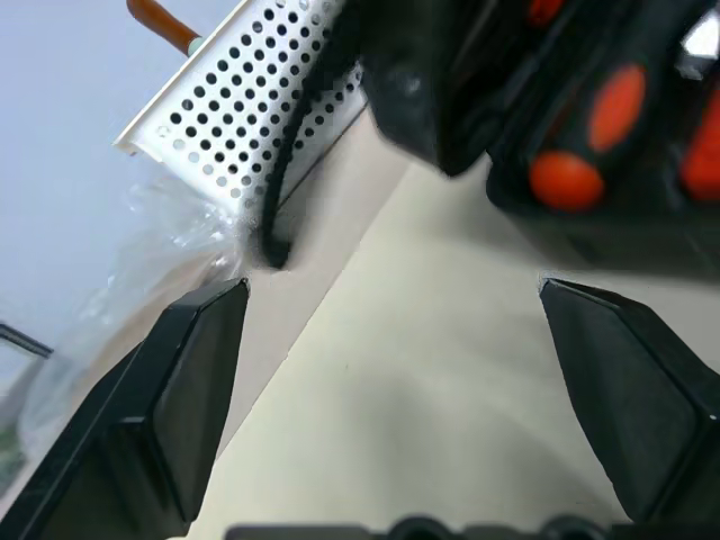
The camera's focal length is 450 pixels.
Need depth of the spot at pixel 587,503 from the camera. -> Approximately 91 millimetres.
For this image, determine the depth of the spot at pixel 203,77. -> Approximately 358 millimetres.
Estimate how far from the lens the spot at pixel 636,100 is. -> Approximately 130 millimetres.
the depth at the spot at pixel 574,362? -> Approximately 90 millimetres.
